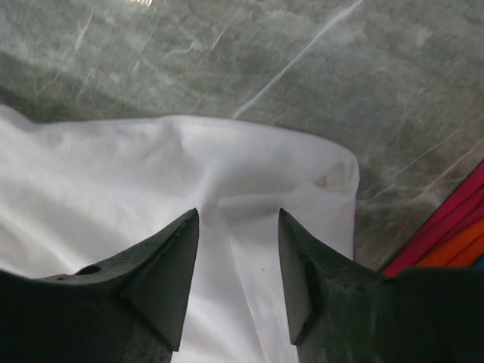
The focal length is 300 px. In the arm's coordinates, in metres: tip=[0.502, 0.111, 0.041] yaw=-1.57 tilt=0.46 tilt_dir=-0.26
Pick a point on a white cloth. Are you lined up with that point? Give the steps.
White cloth: at (89, 188)
Spot straight below the gripper: (234, 196)
Error right in the picture ≈ -0.077 m
Error up in the picture ≈ 0.009 m
Picture right, in the arm's axes = (cos(yaw), sin(yaw)) = (cos(-1.57), sin(-1.57)) = (0.001, -1.000)
Picture up, in the arm's axes = (-sin(yaw), cos(yaw)) = (1.000, 0.001)
Move = error right × picture right + error up × picture up = -0.077 × (0.001, -1.000) + 0.009 × (1.000, 0.001) = (0.009, 0.077) m
Target = tip + move = (0.502, 0.111) + (0.009, 0.077) = (0.511, 0.188) m
Length of the move = √(0.009² + 0.077²) = 0.078 m
Lined up (within 0.02 m)? 0.078 ≥ 0.02, so no
